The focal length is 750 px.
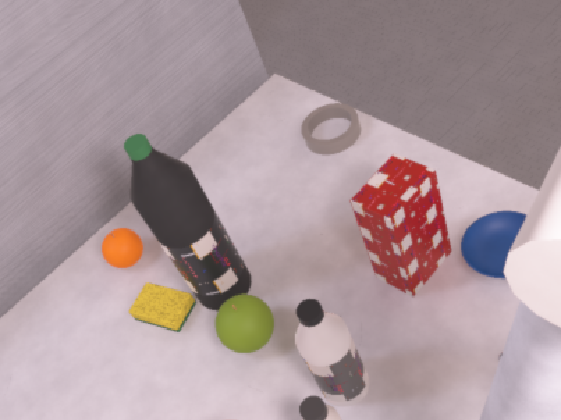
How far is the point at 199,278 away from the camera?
3.443 feet

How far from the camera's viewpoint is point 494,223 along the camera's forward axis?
41.29 inches

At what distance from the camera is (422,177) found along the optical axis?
931mm

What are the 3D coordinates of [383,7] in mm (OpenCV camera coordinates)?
(336, -658, 2491)

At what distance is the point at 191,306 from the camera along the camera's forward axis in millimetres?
1122

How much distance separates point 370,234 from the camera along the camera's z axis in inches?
38.24

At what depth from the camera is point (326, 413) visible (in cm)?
82.8

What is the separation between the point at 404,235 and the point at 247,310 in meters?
0.233

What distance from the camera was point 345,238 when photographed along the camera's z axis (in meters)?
1.127

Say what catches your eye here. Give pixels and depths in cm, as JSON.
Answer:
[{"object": "sponge", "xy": [163, 306], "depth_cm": 111.3}, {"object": "bottle", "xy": [330, 355], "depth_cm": 85.6}, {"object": "box", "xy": [403, 223], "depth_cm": 92.6}]

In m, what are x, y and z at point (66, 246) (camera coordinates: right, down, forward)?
(-0.379, 0.066, 1.326)

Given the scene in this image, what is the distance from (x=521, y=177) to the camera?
1.873 meters

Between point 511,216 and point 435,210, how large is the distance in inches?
5.44
